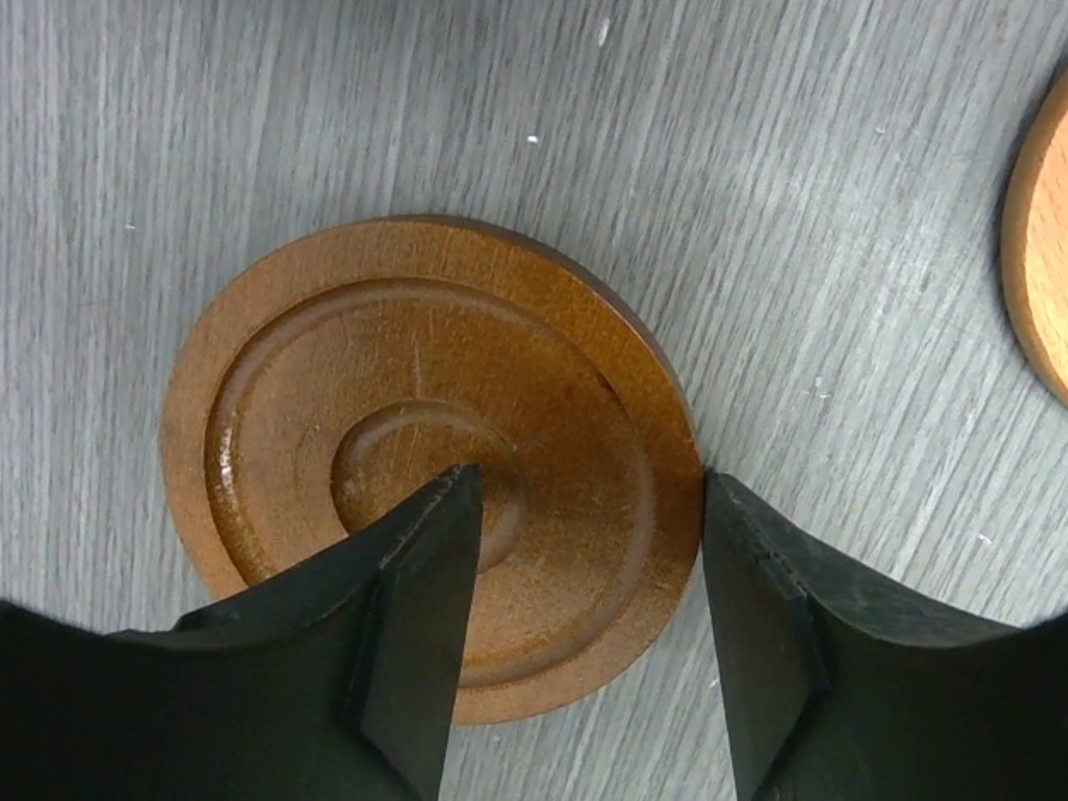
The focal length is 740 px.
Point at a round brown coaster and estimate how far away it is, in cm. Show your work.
Position in the image: (412, 348)
Opposite edges: (196, 327), (687, 580)
Size in the image = √((687 - 196)² + (580 - 327)²) = 552 px
Physical size ≈ 10.7 cm
Depth = focal length · physical size / size in the image = 740 · 10.7 / 552 = 14.3 cm
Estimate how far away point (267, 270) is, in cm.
13.5
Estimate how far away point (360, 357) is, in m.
0.141
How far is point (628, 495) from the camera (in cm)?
14.3
